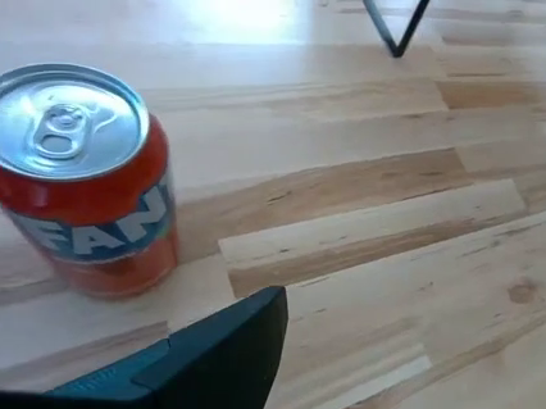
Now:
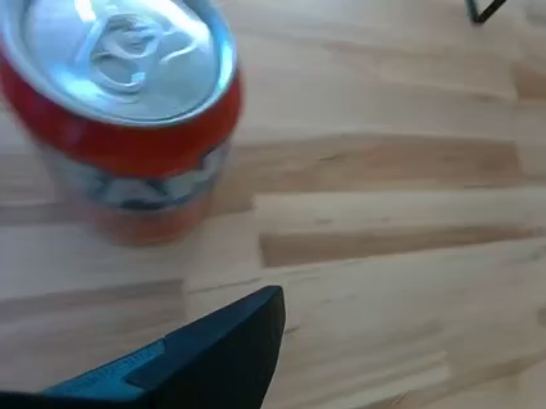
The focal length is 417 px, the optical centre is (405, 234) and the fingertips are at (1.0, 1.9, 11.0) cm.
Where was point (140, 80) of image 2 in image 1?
[76, 147]
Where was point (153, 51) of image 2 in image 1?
[83, 126]
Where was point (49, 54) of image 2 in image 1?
[5, 143]
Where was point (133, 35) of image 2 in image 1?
[64, 118]
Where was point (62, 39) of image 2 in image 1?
[14, 130]
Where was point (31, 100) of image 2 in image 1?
[0, 180]
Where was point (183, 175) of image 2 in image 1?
[130, 216]
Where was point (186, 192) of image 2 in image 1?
[141, 235]
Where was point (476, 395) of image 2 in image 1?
[462, 377]
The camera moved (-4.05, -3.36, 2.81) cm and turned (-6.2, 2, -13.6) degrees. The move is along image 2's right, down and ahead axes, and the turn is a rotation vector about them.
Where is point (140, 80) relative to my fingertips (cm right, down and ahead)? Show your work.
In image 1: (76, 147)
Lens distortion: small
Corrected for the turn = (76, 147) rotated by (6.2, -2, 13.6) degrees = (75, 13)
Parallax in y = 13 - 80 = -67 px
Pixels from centre = 13 - 234 = -221 px
Depth = (focal length * move down - pixels from centre * move ahead) / parallax = (417 * (-3.36) - (-221) * 2.81) / (-67) = (-1401.12 - (-621.01)) / (-67) = -780.11 / (-67) = 11.6 cm
Right of the camera = (x - centre x) * depth / focal length = (140 - 405) * 11.6 / 417 = -7.4 cm
Down from the camera = (y - centre y) * depth / focal length = (80 - 234) * 11.6 / 417 = -4.3 cm
From the fingertips = (right, down, depth) - fingertips = (-7.4, -4.3, 11.6) - (1.0, 1.9, 11.0) = (-8.4, -6.2, 0.6) cm
If I closed now, would that point be between the fingertips? no
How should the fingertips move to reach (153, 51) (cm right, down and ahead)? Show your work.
In image 1: (83, 126)
Lens distortion: small
Corrected for the turn = (83, 126) rotated by (6.2, -2, 13.6) degrees = (87, -8)
Parallax in x = 87 - 153 = -66 px
Pixels from centre = 87 - 405 = -318 px
Depth = (focal length * move right - pixels from centre * move ahead) / parallax = (417 * (-4.05) - (-318) * 2.81) / (-66) = (-1688.85 - (-893.58)) / (-66) = -795.27 / (-66) = 12.0 cm
Right of the camera = (x - centre x) * depth / focal length = (153 - 405) * 12.0 / 417 = -7.3 cm
Down from the camera = (y - centre y) * depth / focal length = (51 - 234) * 12.0 / 417 = -5.3 cm
From the fingertips = (right, down, depth) - fingertips = (-7.3, -5.3, 12.0) - (1.0, 1.9, 11.0) = (-8.3, -7.2, 1.0) cm
If I closed now, would that point be between the fingertips? no
